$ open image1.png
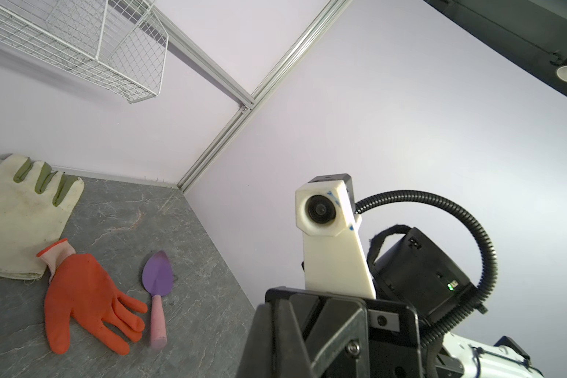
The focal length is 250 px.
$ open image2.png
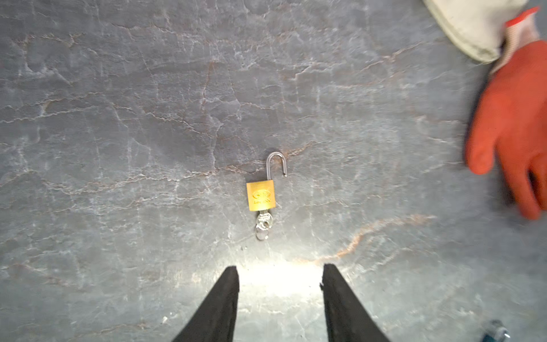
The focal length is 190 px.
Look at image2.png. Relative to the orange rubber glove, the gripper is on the left.
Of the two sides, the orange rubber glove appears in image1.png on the left.
